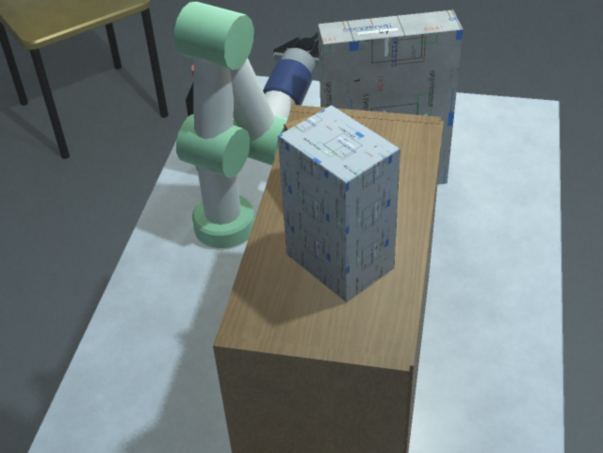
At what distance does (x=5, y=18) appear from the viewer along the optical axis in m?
2.75

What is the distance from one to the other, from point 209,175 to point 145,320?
0.23m

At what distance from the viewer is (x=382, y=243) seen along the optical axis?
0.86 m

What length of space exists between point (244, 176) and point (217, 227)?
0.532ft

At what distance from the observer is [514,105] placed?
5.122 feet

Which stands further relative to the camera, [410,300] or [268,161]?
[268,161]

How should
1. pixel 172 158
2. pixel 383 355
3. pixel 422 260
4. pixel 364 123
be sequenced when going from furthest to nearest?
pixel 172 158
pixel 364 123
pixel 422 260
pixel 383 355

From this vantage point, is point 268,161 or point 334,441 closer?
point 334,441

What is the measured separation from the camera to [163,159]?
9.650 feet

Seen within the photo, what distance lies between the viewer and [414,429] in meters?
1.09

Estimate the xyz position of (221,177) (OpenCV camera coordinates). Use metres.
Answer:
(-0.115, -0.070, 1.258)

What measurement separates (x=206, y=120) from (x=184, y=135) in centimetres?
4.9

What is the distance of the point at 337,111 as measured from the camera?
835mm

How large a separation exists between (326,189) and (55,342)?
178.7 centimetres

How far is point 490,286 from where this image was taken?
1257 mm

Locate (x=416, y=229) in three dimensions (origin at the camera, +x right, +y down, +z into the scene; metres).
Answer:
(0.125, 0.004, 0.944)

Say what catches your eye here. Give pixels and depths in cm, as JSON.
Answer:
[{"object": "box", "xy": [339, 200], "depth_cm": 78.5}]

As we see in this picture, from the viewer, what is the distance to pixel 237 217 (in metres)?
1.33
